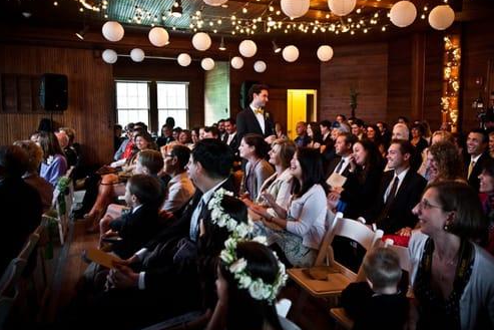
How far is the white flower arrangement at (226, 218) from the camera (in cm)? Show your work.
Edge pixels: (219, 188), (245, 240)
Actual size ≈ 27.0 cm
Apparent size = √((245 − 219)² + (240 − 188)²) = 58 px
Focal length ≈ 390 px
Distance from the camera = focal length × actual size / apparent size = 390 × 27.0 / 58 = 181.6 cm
